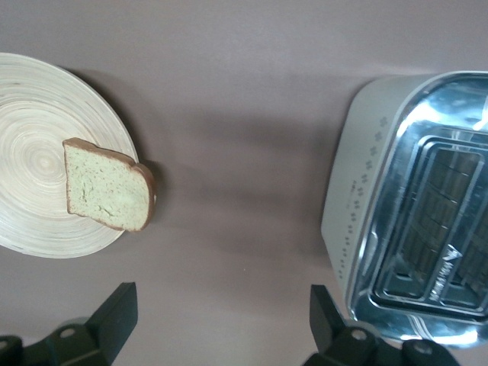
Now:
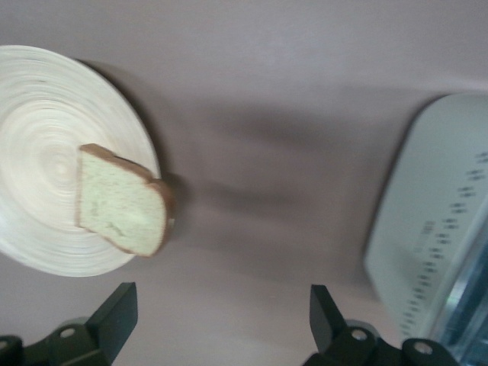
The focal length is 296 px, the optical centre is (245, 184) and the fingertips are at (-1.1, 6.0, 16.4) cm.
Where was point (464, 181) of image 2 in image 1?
[373, 143]
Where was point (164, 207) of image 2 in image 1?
[147, 186]
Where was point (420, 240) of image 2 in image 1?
[349, 197]
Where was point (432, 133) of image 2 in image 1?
[359, 109]
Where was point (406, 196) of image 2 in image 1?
[344, 165]
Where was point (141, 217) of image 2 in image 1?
[127, 197]
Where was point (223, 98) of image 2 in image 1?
[189, 91]
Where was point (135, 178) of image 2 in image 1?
[118, 164]
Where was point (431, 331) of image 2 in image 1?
[349, 281]
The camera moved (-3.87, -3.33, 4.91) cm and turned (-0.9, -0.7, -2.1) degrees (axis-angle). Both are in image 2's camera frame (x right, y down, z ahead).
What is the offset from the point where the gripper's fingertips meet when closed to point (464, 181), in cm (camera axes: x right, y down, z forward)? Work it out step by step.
Same point in image 1: (373, 143)
Lens distortion: small
With the camera's turn undone = (373, 143) rotated by (0.9, 0.7, 2.1) degrees = (379, 143)
Parallax in x = 379 - 464 = -85 px
Pixels from centre = 379 - 245 = 134 px
Depth = (focal length * move right - pixels from centre * move ahead) / parallax = (296 * (-3.87) - 134 * 4.91) / (-85) = (-1145.52 - 657.94) / (-85) = -1803.46 / (-85) = 21.2 cm
Right of the camera ≈ 15.9 cm
Down from the camera ≈ -0.2 cm
From the fingertips = (right, down, depth) - fingertips = (15.9, -0.2, 21.2) - (-1.1, 6.0, 16.4) = (17.0, -6.2, 4.8) cm
Would closing now pinch that exact spot? no
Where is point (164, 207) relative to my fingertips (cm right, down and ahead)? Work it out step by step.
Same point in image 1: (147, 186)
Lens distortion: small
With the camera's turn undone = (147, 186) rotated by (0.9, 0.7, 2.1) degrees = (151, 178)
Parallax in y = 178 - 207 = -29 px
Pixels from centre = 178 - 184 = -6 px
Depth = (focal length * move down - pixels from centre * move ahead) / parallax = (296 * (-3.33) - (-6) * 4.91) / (-29) = (-985.68 - (-29.46)) / (-29) = -956.22 / (-29) = 33.0 cm
Right of the camera = (x - centre x) * depth / focal length = (164 - 245) * 33.0 / 296 = -9.0 cm
Down from the camera = (y - centre y) * depth / focal length = (207 - 184) * 33.0 / 296 = 2.6 cm
From the fingertips = (right, down, depth) - fingertips = (-9.0, 2.6, 33.0) - (-1.1, 6.0, 16.4) = (-7.9, -3.4, 16.6) cm
Would closing now pinch that exact spot? no
